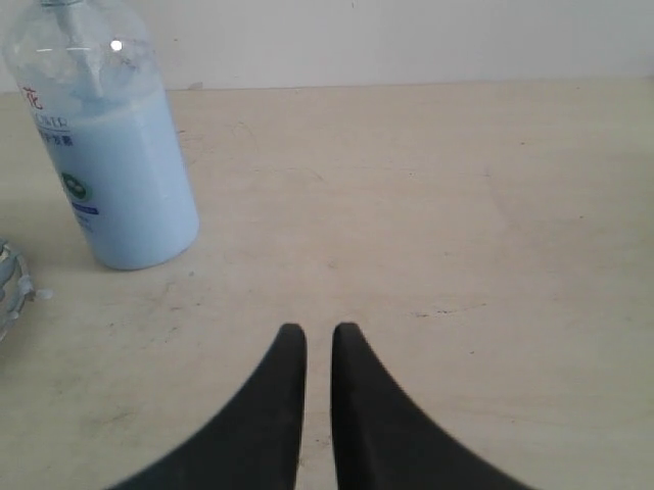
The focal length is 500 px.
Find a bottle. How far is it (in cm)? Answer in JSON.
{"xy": [80, 60], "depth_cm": 30.8}
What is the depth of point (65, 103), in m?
0.312
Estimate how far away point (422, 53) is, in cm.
62.2
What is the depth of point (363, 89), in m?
0.654
